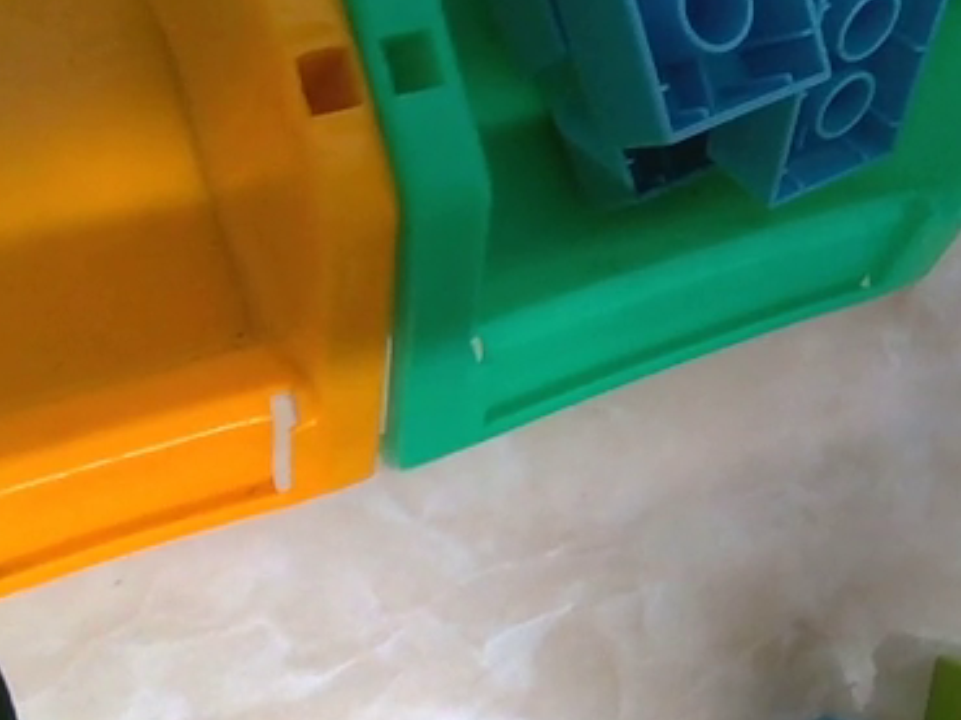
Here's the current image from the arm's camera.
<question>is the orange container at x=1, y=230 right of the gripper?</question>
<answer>nope</answer>
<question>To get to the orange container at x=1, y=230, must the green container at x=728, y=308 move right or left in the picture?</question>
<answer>left</answer>
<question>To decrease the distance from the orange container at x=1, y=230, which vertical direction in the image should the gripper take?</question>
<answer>up</answer>
